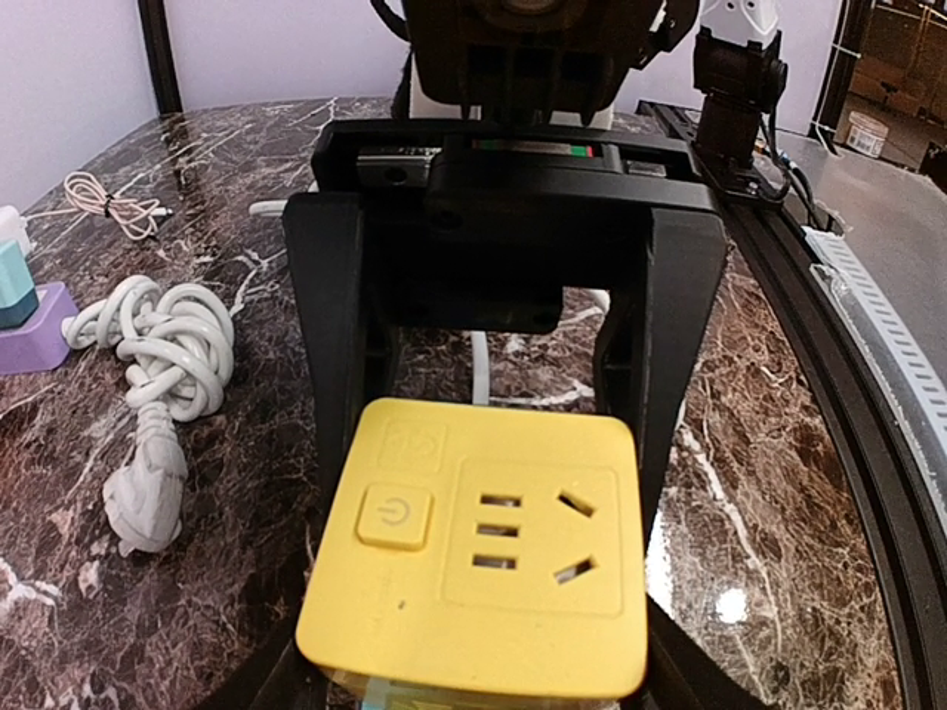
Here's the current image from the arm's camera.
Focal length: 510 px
[INFO] fingertip line-up move for the teal socket block at column 21, row 281: left: 0.25 m, then up: 0.04 m
[INFO] range to the white plug at column 142, row 494 from gripper tips: 0.13 m
[INFO] fingertip-to-purple power strip at column 31, row 348 distance: 0.29 m
[INFO] the teal socket block at column 21, row 281 z distance from camera: 0.21 m
